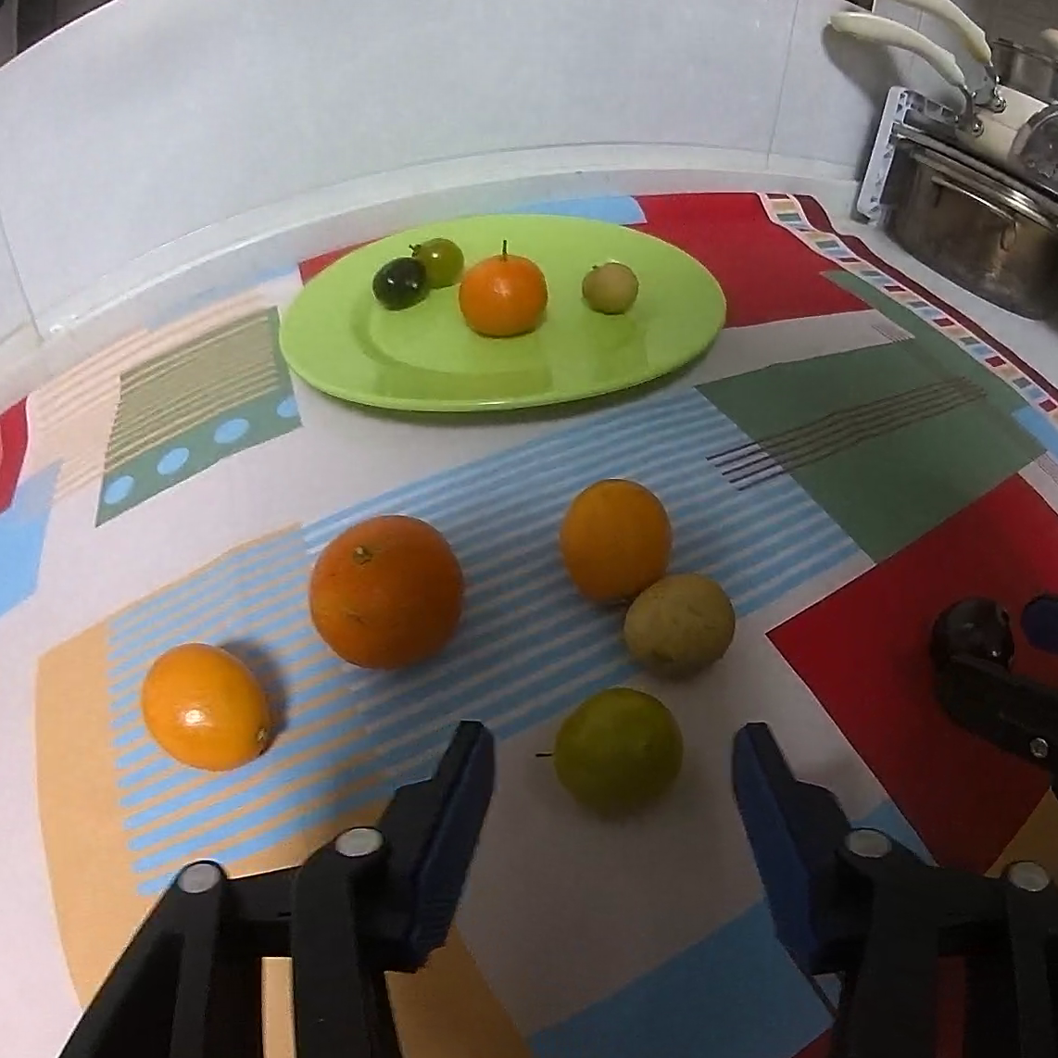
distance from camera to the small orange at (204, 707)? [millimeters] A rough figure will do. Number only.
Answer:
107
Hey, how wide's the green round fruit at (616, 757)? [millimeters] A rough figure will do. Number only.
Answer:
28
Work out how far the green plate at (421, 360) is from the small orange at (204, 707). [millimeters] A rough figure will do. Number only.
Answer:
170
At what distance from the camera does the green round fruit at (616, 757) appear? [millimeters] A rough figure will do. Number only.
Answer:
116
